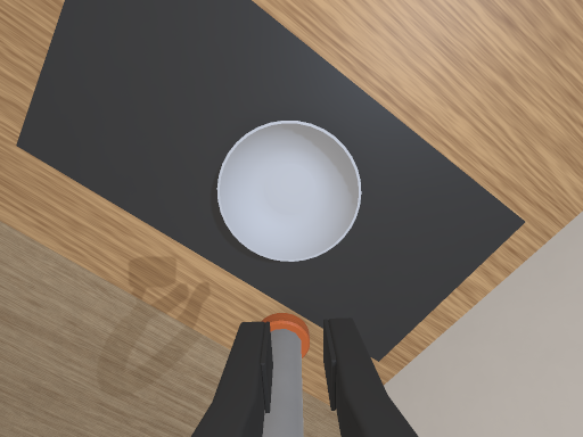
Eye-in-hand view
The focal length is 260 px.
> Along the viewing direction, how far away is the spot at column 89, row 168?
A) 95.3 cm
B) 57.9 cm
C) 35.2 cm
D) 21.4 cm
C
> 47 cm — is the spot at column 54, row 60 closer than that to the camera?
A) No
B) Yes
B
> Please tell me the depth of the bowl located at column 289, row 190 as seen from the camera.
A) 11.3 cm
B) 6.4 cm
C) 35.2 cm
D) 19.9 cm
C
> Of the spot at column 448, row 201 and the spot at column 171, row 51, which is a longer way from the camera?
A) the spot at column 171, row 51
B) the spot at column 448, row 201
B
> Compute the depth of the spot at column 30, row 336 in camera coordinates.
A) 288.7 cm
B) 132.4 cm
B
